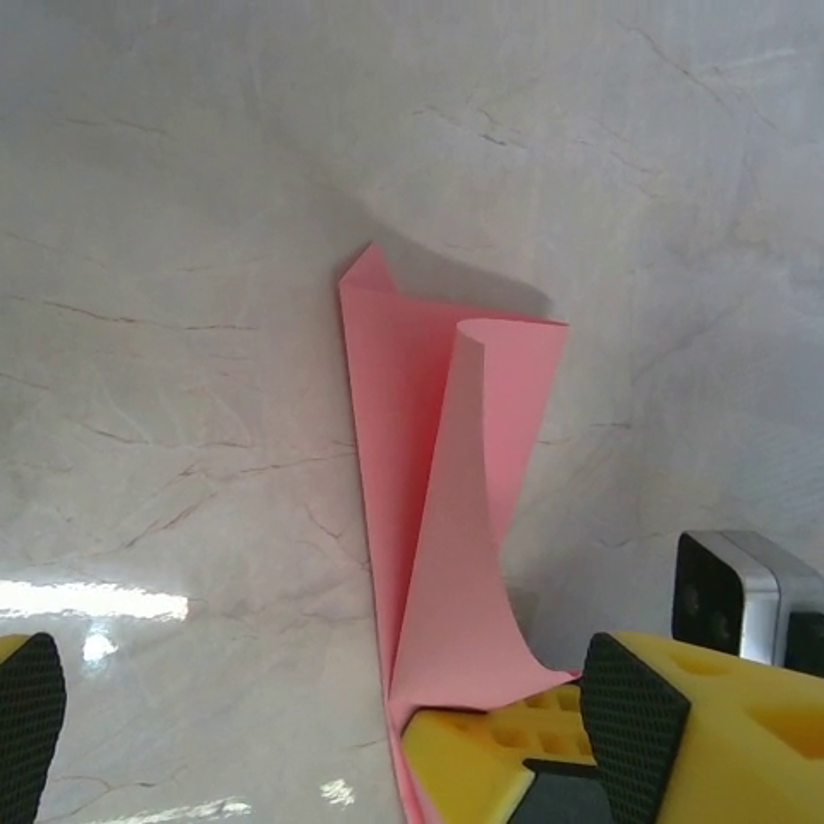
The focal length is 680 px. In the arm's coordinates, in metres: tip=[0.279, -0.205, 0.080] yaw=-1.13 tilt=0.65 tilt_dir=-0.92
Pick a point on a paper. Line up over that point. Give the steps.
Paper: at (414, 356)
Where the gripper would land: (137, 506)
Error right in the picture: about 0.075 m
Error up in the picture: about 0.022 m
Picture right, in the arm's axes = (cos(yaw), sin(yaw)) = (cos(-1.13), sin(-1.13)) = (0.427, -0.904)
Picture up, in the arm's axes = (-sin(yaw), cos(yaw)) = (0.904, 0.427)
Move = error right * picture right + error up * picture up = 0.075 * (0.427, -0.904) + 0.022 * (0.904, 0.427) = (0.052, -0.058) m
Target = tip + move = (0.279, -0.205) + (0.052, -0.058) = (0.331, -0.263) m
Length of the move = sqrt(0.052^2 + (-0.058)^2) = 0.078 m
Lined up already (within 0.02 m)? 0.078 >= 0.02, so no
